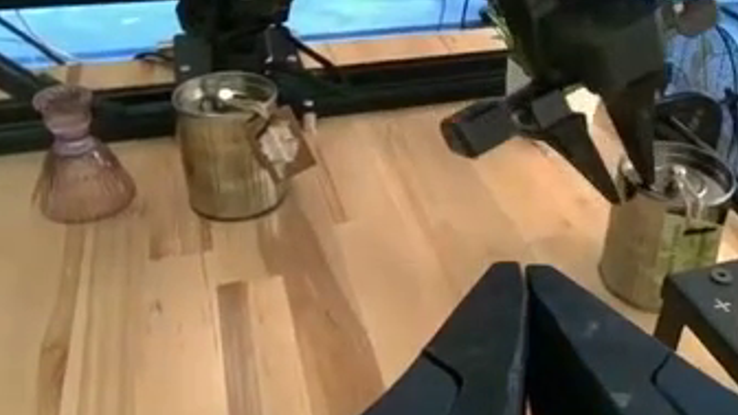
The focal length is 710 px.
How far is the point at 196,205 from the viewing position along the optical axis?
584 mm

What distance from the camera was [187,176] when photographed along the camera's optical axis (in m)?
0.576

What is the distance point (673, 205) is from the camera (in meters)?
0.420

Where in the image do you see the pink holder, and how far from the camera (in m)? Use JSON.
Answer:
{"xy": [82, 167], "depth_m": 0.576}

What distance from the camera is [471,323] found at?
0.268 ft

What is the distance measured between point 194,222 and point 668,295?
15.10 inches

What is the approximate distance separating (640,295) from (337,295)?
207mm

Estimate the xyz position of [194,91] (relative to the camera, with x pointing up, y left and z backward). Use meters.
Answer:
(0.090, 0.132, -0.562)

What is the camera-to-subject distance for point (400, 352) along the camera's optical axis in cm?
45.1

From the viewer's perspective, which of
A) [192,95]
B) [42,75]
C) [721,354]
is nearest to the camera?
[721,354]

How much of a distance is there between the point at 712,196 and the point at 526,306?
0.395m

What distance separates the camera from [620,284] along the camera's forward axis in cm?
47.6

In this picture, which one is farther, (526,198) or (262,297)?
(526,198)

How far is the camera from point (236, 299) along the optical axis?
0.500 metres

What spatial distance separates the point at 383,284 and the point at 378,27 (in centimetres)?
268.0

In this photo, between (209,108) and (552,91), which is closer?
(552,91)

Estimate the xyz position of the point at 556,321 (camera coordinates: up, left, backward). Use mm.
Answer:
(-13, -22, -82)

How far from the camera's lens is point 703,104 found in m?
0.642
